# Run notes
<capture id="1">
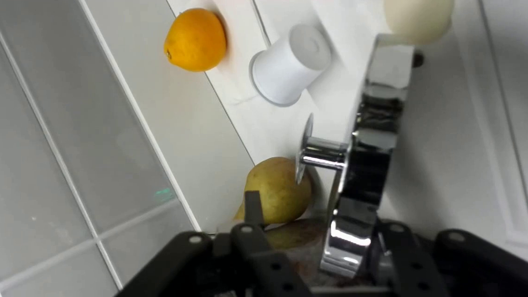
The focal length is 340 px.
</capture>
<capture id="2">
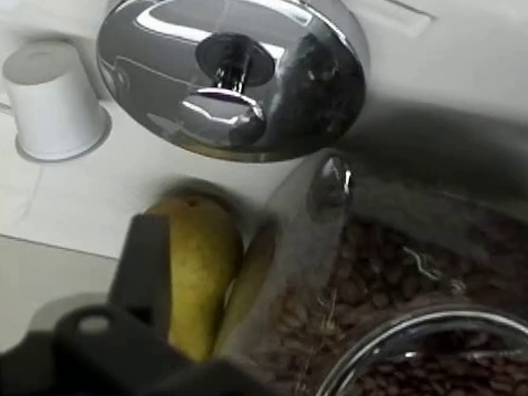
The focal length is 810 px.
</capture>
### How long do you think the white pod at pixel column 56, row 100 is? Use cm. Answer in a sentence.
From one end to the other, the white pod at pixel column 56, row 100 is roughly 6.3 centimeters.

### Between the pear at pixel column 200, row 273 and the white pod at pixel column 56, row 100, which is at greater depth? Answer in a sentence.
In terms of distance to the camera, between the pear at pixel column 200, row 273 and the white pod at pixel column 56, row 100 the larger belongs to the pear.

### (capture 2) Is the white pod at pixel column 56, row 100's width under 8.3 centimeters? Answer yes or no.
Yes.

